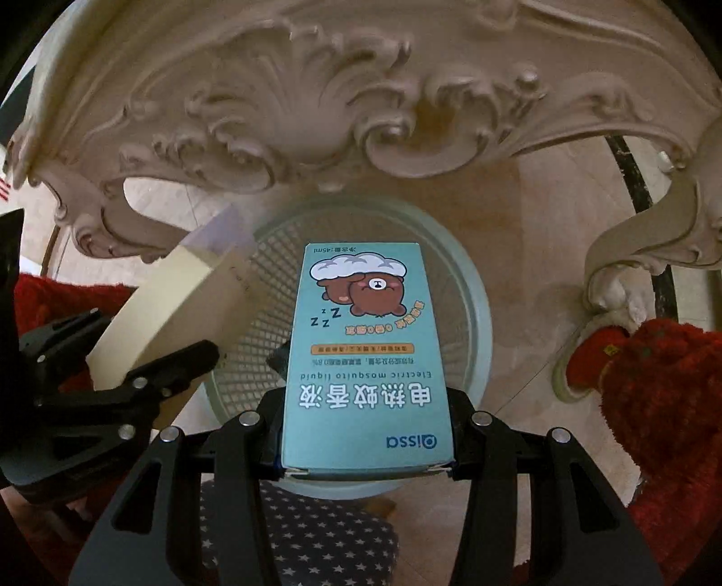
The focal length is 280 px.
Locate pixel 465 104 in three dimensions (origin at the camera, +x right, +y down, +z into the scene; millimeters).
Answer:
(49, -95, 106)

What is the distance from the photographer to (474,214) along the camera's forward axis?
1.439ft

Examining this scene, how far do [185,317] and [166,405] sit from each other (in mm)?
46

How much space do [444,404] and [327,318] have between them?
0.147 feet

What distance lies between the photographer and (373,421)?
0.068m

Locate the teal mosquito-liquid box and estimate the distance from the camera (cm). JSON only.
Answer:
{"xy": [366, 343], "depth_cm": 8.2}

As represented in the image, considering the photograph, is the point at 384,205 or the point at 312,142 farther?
the point at 384,205

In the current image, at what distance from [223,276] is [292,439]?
0.291 ft

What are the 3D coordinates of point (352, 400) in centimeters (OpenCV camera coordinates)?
(-0.4, 2.8, 7.2)

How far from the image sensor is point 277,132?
131mm

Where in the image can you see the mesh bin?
[469,289]

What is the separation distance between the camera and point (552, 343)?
1.165 feet

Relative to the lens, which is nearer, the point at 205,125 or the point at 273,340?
the point at 205,125

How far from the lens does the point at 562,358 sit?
1.110ft

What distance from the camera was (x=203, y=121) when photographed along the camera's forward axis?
11.9 centimetres

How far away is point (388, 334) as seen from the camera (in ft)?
0.277

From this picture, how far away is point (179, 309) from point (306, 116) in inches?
4.46

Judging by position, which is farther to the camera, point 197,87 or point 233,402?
point 233,402

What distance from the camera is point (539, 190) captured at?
1.398 ft
